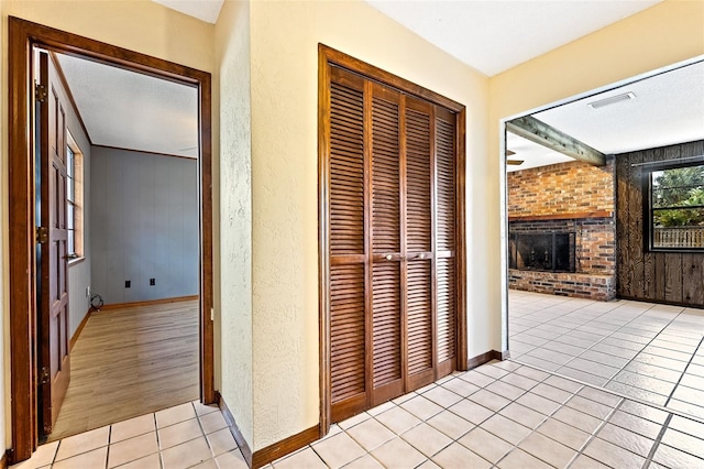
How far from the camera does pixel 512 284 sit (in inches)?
271

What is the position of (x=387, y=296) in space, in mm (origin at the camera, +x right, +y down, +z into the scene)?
(237, 411, 2227)

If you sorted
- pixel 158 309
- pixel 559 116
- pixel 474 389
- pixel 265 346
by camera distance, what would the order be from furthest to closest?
pixel 158 309
pixel 559 116
pixel 474 389
pixel 265 346

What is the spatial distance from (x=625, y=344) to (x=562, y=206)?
3.49m

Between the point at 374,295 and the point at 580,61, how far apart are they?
2197 millimetres

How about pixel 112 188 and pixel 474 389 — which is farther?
pixel 112 188

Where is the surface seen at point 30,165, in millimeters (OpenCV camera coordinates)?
(-1596, -341, 1670)

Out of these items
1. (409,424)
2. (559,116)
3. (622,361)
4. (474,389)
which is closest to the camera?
(409,424)

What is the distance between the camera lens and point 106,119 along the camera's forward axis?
3.89m

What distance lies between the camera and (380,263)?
217 centimetres

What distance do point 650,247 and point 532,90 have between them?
4.60m

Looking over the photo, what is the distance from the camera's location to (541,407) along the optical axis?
212 cm

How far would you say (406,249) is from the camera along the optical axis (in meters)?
2.32

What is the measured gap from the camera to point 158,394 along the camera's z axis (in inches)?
92.3

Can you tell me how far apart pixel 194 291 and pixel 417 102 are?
5048 mm

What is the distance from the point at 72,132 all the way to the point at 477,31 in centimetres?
395

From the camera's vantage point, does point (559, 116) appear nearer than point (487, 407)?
No

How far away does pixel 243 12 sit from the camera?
165 centimetres

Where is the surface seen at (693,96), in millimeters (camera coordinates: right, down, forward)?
(3358, -1357, 3309)

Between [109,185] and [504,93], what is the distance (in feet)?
17.8

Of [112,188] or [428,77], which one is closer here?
[428,77]

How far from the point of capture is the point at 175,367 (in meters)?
2.80

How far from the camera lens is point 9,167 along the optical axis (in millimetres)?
1603
